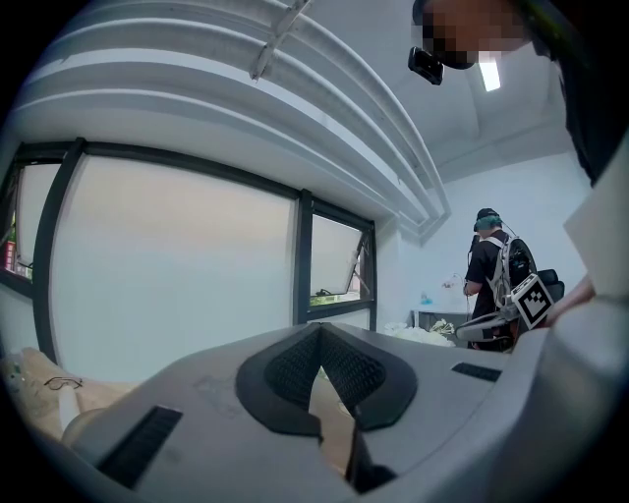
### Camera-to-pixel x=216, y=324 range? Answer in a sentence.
The distance from the camera to pixel x=216, y=324 is 66 centimetres.

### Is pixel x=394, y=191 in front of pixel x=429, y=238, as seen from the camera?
Yes

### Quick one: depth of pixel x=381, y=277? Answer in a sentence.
The range from the camera to pixel x=381, y=277 is 143 centimetres.

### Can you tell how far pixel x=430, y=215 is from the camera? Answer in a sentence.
In this image, the depth of pixel x=430, y=215 is roughly 177 centimetres.

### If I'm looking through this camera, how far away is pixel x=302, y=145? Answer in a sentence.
The range from the camera to pixel x=302, y=145 is 76 centimetres.

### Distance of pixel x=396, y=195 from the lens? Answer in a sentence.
The range from the camera to pixel x=396, y=195 is 141 centimetres.

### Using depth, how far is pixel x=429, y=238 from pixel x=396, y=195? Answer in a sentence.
The real-world distance between pixel x=429, y=238 and pixel x=396, y=195 is approximately 106 centimetres.

